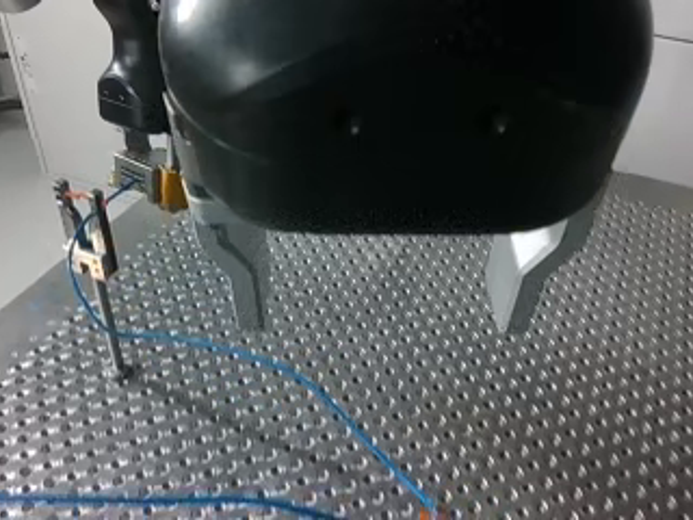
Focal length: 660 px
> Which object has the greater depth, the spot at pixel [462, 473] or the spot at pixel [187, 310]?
spot at pixel [187, 310]
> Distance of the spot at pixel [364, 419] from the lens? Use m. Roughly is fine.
0.49
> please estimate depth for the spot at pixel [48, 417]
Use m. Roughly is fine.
0.47
